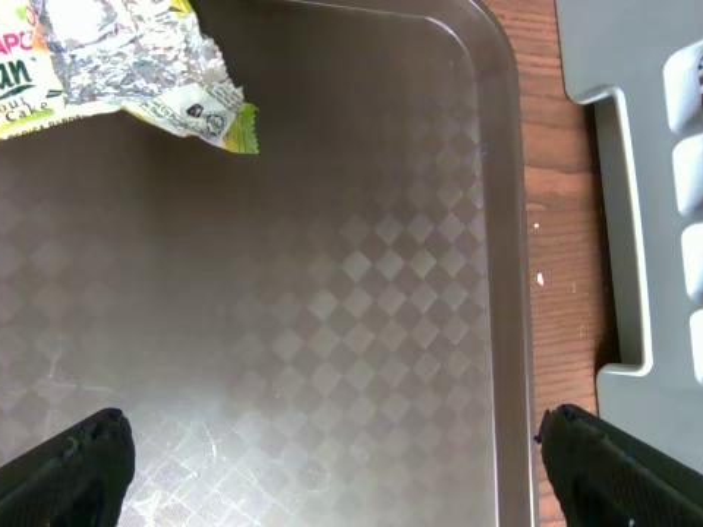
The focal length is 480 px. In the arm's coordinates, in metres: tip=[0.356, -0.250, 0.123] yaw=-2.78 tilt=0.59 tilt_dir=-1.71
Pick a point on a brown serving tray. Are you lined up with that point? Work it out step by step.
Brown serving tray: at (303, 294)
Going straight down, the gripper lands at: (246, 352)
Error right in the image ≈ 0.027 m
Error up in the image ≈ 0.026 m
Image right, in the arm's axes = (cos(yaw), sin(yaw)) = (cos(-2.78), sin(-2.78)) = (-0.935, -0.354)
Image up, in the arm's axes = (-sin(yaw), cos(yaw)) = (0.354, -0.935)
Move = error right × image right + error up × image up = 0.027 × (-0.935, -0.354) + 0.026 × (0.354, -0.935) = (-0.016, -0.034) m
Target = tip + move = (0.356, -0.250) + (-0.016, -0.034) = (0.340, -0.284) m
Distance to move = √((-0.016)² + (-0.034)²) = 0.038 m
Lined up (within 0.02 m)? 0.038 ≥ 0.02, so no
